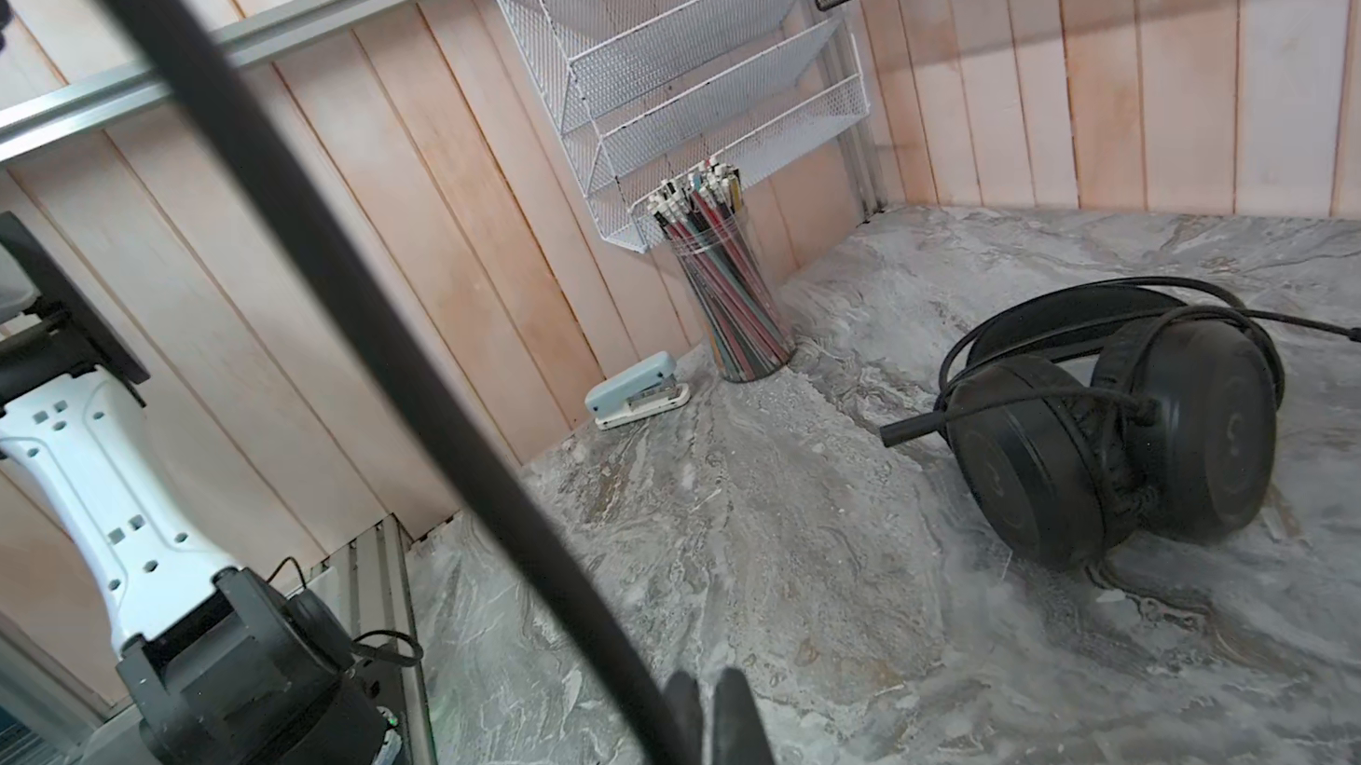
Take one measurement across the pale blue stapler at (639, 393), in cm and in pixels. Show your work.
Physical span ≈ 9.5 cm
Opposite edges: (593, 417), (675, 376)
Apparent span = √((675 − 593)² + (417 − 376)²) = 92 px
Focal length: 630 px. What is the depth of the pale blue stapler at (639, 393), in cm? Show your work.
Depth = focal length × physical span ÷ apparent span = 630 × 9.5 ÷ 92 = 65.1 cm
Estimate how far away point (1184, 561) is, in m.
0.307
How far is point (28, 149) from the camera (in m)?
0.480
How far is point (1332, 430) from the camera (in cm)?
33.1
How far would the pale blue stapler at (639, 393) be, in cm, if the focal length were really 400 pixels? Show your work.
Depth = focal length × physical span ÷ apparent span = 400 × 9.5 ÷ 92 = 41.3 cm
